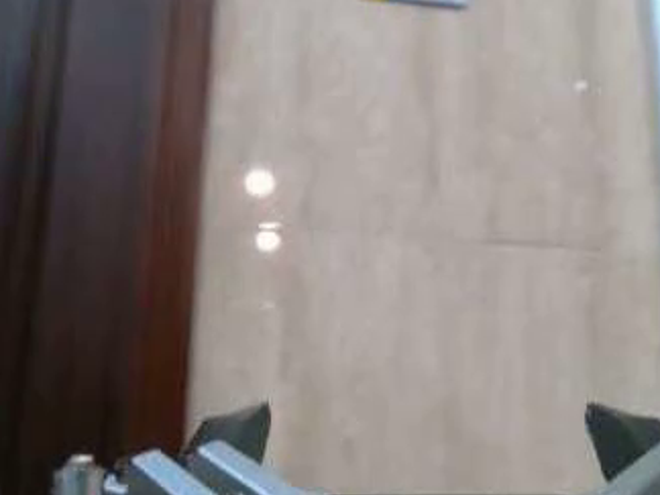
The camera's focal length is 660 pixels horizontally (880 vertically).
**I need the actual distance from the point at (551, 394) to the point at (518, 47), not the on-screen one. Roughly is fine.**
11 in

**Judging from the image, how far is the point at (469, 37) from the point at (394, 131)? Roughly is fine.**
5 in

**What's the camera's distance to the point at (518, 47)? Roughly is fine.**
28 in

